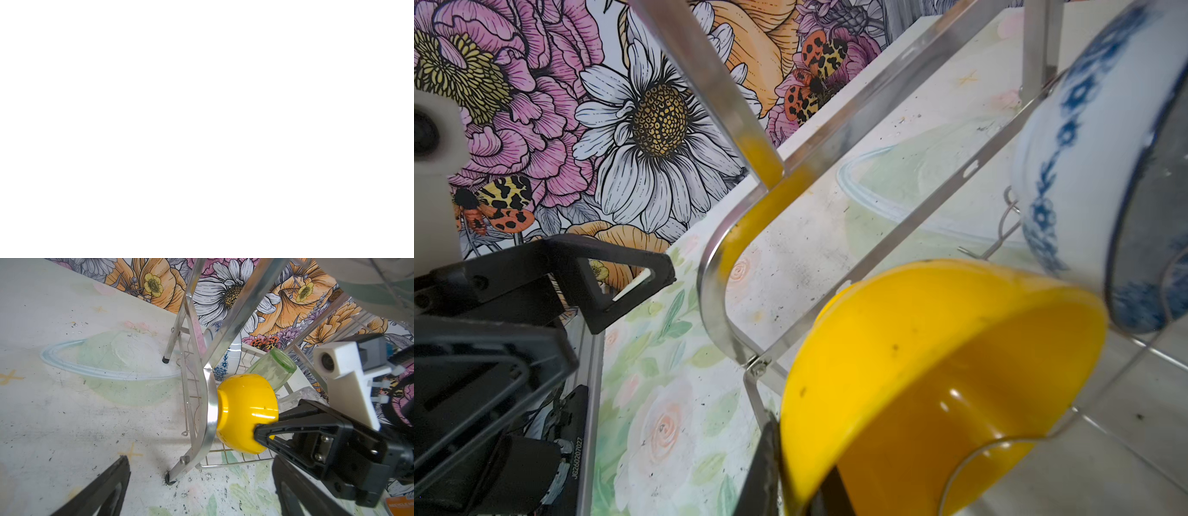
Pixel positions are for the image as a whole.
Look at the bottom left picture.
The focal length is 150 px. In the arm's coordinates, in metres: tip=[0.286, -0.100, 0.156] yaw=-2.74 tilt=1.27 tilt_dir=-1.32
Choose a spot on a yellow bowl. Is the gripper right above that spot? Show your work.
Yellow bowl: pixel (244, 410)
Where the gripper would land: (149, 499)
Error right in the picture ≈ 0.065 m
Error up in the picture ≈ 0.068 m
Picture right, in the arm's axes = (cos(yaw), sin(yaw)) = (cos(-2.74), sin(-2.74)) = (-0.920, -0.391)
Picture up, in the arm's axes = (-sin(yaw), cos(yaw)) = (0.391, -0.920)
Move = error right × picture right + error up × picture up = 0.065 × (-0.920, -0.391) + 0.068 × (0.391, -0.920) = (-0.033, -0.088) m
New position = tip + move = (0.286, -0.100) + (-0.033, -0.088) = (0.253, -0.188) m
Distance to move = √((-0.033)² + (-0.088)²) = 0.094 m
Lined up (within 0.02 m)? 0.094 ≥ 0.02, so no
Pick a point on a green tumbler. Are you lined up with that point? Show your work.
Green tumbler: pixel (273, 369)
Where the gripper would land: (149, 499)
Error right in the picture ≈ 0.166 m
Error up in the picture ≈ 0.183 m
Picture right, in the arm's axes = (cos(yaw), sin(yaw)) = (cos(-2.74), sin(-2.74)) = (-0.920, -0.391)
Picture up, in the arm's axes = (-sin(yaw), cos(yaw)) = (0.391, -0.920)
Move = error right × picture right + error up × picture up = 0.166 × (-0.920, -0.391) + 0.183 × (0.391, -0.920) = (-0.081, -0.233) m
New position = tip + move = (0.286, -0.100) + (-0.081, -0.233) = (0.205, -0.333) m
Distance to move = √((-0.081)² + (-0.233)²) = 0.247 m
Lined up (within 0.02 m)? 0.247 ≥ 0.02, so no
